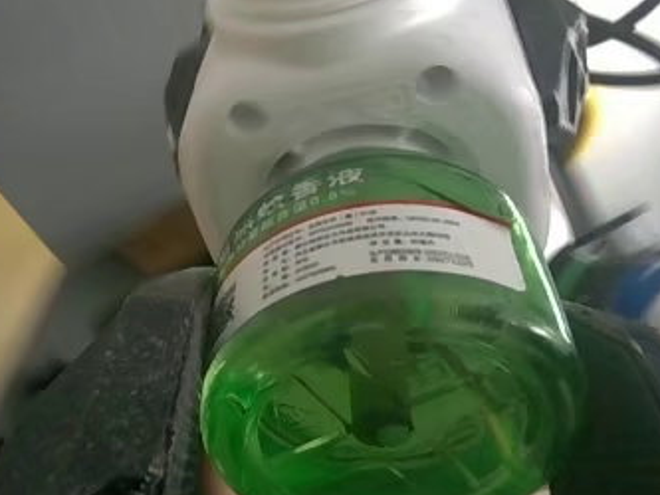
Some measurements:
Operator: Which object lies further away from the lens, the liquid bottle at (385, 365) or the surface at (296, 50)?
Robot: the surface at (296, 50)
Operator: Camera distance of the surface at (153, 408)? In m, please.
Robot: 0.066 metres
Operator: Estimate the distance that separates the liquid bottle at (385, 365) and the surface at (270, 327). In m, please.
Robot: 0.012 metres
Operator: Say the depth of the surface at (403, 307). In m, please.
Robot: 0.074 metres
Operator: Report the depth value at the surface at (617, 395). In m, please.
Robot: 0.076 metres
